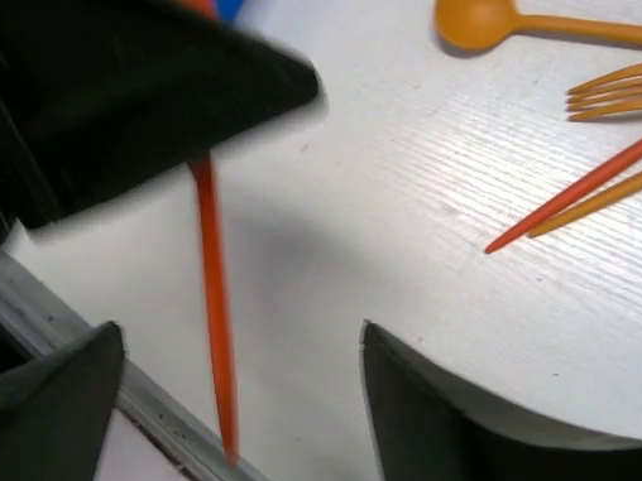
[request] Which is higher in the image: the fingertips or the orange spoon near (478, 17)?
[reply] the orange spoon near (478, 17)
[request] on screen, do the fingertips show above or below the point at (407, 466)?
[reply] above
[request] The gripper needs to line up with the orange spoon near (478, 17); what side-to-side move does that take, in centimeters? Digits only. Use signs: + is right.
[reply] 12.8
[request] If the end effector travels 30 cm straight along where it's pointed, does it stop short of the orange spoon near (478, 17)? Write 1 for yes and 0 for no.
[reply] 0
